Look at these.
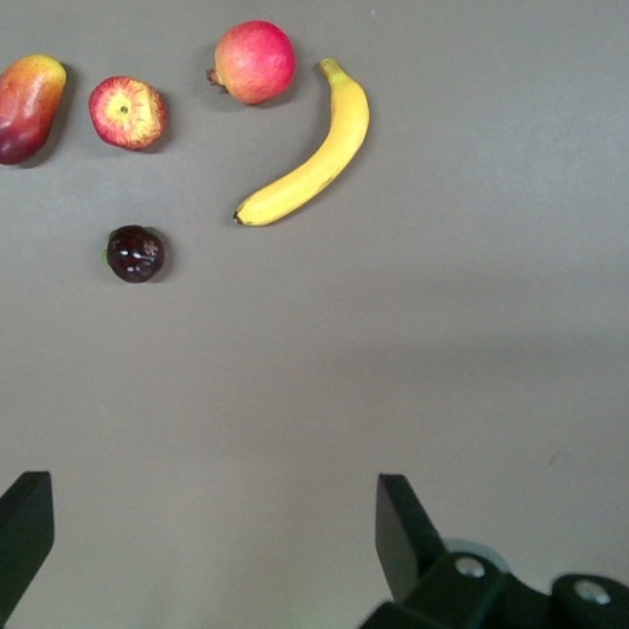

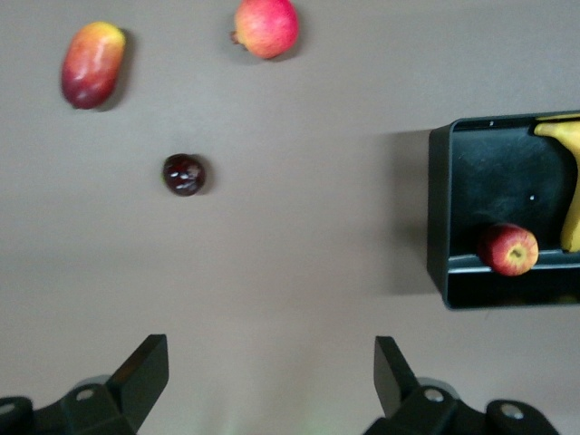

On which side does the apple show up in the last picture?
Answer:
right
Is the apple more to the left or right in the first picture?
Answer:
left
